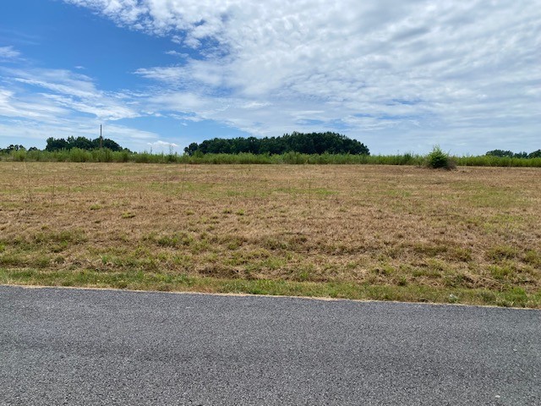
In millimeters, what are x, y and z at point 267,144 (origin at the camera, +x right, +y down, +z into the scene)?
(-514, -10206, 62750)

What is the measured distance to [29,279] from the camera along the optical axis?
4.75 metres

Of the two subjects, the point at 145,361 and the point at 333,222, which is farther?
the point at 333,222

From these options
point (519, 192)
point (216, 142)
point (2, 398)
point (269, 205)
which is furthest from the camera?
point (216, 142)

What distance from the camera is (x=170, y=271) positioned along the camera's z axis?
5.35 metres

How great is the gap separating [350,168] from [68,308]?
2513cm

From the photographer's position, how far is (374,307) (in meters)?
3.94

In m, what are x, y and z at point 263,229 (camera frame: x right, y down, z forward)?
(-0.15, 0.56, 7.58)

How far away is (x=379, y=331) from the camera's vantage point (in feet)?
10.9

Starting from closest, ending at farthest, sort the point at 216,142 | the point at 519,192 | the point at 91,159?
the point at 519,192, the point at 91,159, the point at 216,142

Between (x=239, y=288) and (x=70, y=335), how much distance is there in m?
1.95

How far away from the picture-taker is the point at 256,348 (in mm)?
2980

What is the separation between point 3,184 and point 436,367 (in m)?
16.4

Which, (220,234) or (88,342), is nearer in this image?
(88,342)

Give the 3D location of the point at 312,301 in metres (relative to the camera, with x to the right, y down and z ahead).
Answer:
(0.47, 1.11, 4.08)

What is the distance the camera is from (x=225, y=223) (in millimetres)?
8117

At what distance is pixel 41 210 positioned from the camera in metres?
9.09

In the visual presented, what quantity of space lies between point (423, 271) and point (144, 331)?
4.07 meters

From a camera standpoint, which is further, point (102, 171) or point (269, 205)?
point (102, 171)

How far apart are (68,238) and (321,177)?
15.0 meters

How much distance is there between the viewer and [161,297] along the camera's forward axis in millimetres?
4137

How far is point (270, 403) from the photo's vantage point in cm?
233

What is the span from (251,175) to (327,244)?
14.3 m
